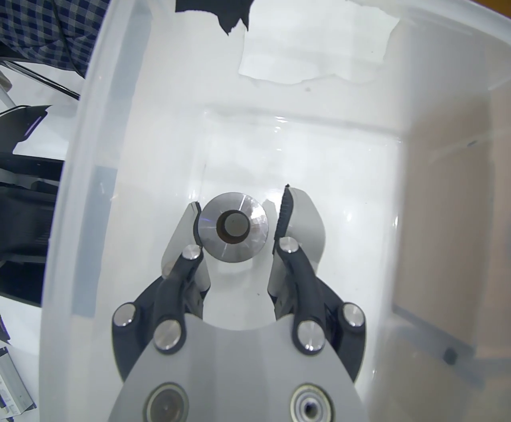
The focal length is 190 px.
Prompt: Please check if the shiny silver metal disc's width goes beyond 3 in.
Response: no

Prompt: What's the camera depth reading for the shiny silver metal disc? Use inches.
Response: 4.0 in

